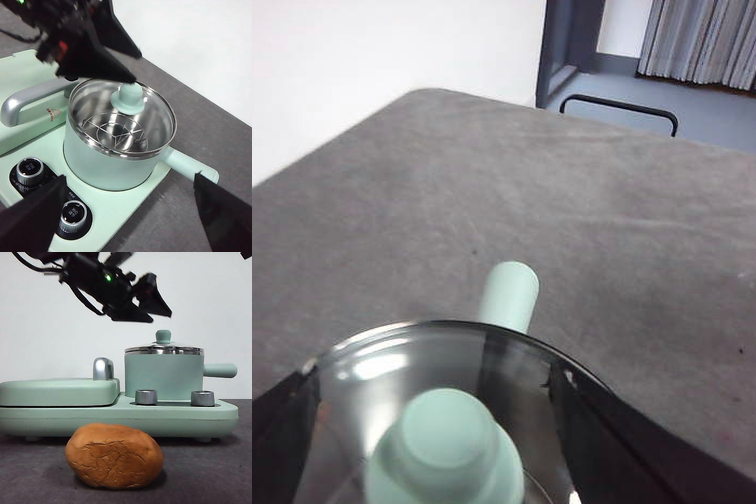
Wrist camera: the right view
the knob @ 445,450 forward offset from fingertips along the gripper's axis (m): 0.008
